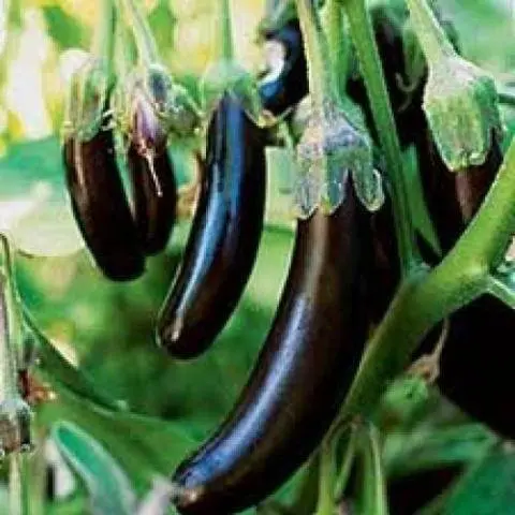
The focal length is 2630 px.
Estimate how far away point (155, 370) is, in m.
1.664
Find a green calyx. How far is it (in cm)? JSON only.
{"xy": [334, 163], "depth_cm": 129.0}
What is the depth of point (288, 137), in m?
1.468
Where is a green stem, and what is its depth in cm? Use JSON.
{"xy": [347, 464], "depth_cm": 141.1}
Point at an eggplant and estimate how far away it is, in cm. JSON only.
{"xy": [219, 235], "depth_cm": 131.2}
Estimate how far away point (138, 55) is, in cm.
139.2
